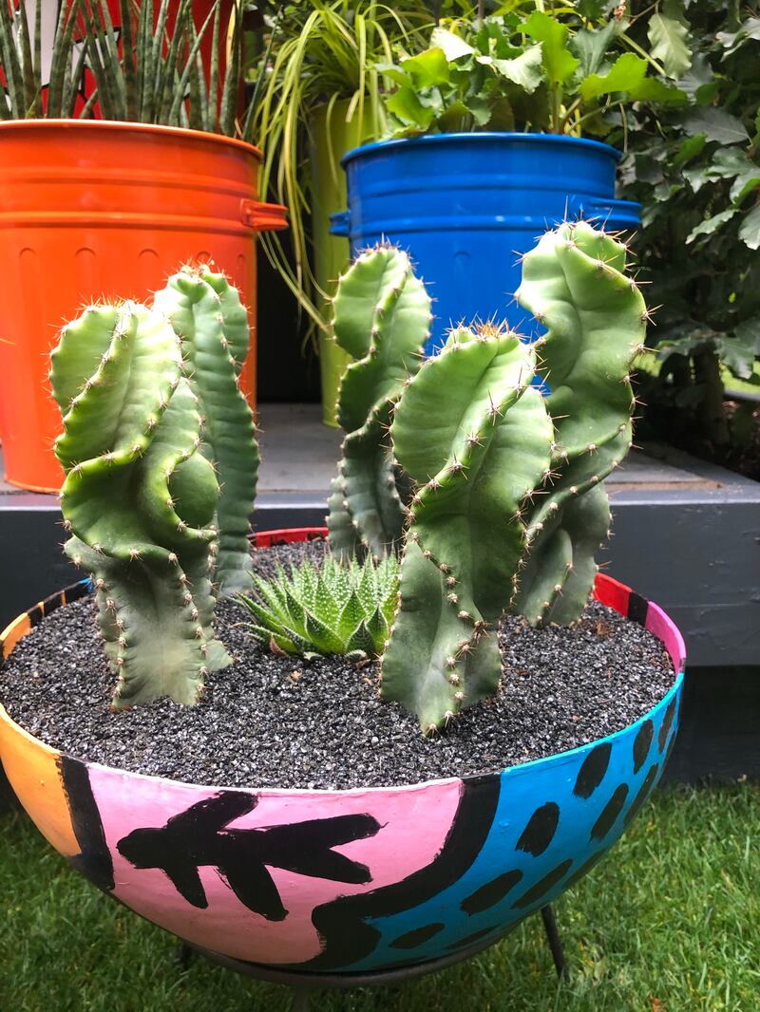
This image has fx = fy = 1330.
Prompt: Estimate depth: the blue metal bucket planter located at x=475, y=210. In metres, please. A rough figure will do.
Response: 1.4 m

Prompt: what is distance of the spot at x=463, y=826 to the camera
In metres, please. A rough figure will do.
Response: 0.8 m

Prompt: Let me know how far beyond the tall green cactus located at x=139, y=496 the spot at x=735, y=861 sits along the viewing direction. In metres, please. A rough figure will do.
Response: 0.5 m

